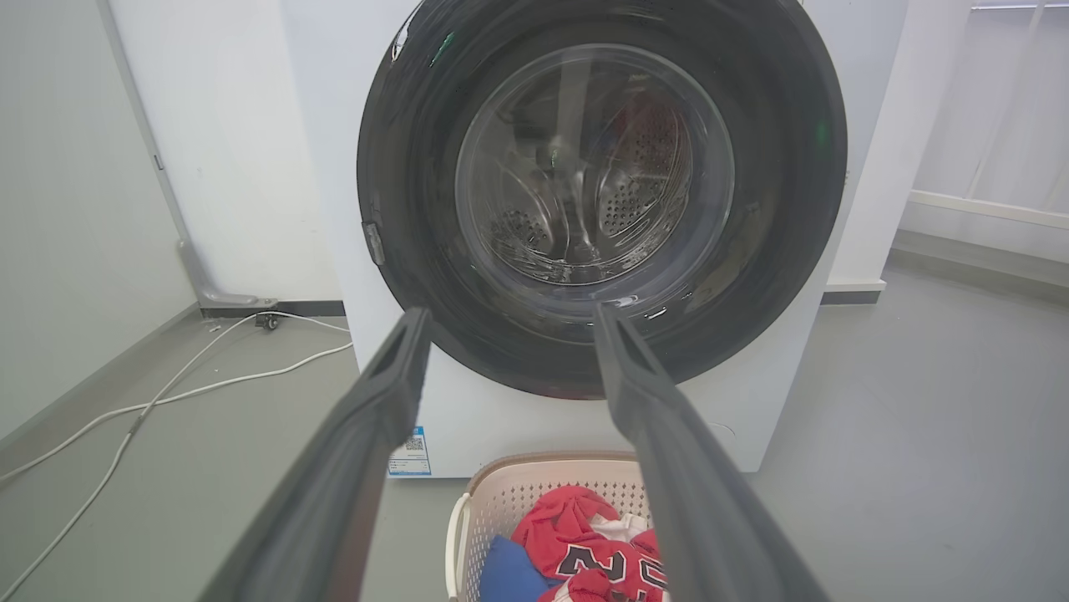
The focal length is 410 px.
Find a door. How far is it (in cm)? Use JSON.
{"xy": [793, 166], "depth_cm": 39.7}
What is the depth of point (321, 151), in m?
0.432
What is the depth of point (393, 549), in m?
0.588
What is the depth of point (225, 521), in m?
0.633
